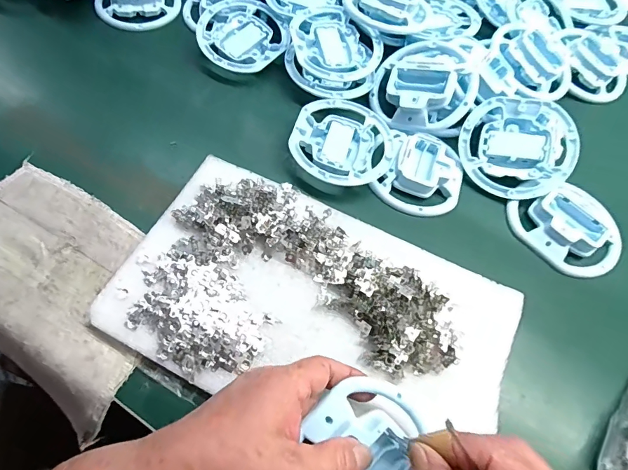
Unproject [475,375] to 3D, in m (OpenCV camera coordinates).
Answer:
(0.120, 0.107, 0.334)

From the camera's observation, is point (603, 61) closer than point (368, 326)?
No

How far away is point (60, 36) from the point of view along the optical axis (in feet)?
1.475

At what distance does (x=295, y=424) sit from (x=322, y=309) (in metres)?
0.107

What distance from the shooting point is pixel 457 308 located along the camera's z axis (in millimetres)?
354

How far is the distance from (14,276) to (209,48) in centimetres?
30.8

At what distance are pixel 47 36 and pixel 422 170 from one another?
48.3cm

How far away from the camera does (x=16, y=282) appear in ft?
0.943

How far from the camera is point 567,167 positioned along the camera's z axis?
1.432ft

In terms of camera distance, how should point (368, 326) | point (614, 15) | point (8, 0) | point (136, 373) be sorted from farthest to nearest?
point (614, 15) → point (8, 0) → point (368, 326) → point (136, 373)

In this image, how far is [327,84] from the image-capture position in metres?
0.445

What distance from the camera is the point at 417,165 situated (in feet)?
1.373

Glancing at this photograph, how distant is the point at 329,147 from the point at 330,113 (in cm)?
4.2

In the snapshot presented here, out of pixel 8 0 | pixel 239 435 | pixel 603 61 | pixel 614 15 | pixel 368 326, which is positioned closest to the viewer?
pixel 239 435

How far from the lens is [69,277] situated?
297 mm

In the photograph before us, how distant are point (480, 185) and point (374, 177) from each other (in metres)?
0.116

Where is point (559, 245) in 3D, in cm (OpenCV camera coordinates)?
(22.3, 0.9, 41.2)

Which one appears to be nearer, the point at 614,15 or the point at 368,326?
the point at 368,326

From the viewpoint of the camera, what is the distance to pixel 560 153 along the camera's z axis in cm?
43.4

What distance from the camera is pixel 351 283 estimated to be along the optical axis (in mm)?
338

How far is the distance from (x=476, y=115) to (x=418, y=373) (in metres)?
0.269

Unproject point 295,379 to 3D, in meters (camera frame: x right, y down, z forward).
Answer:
(-0.013, 0.088, 0.248)

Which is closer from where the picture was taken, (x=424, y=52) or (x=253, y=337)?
(x=253, y=337)
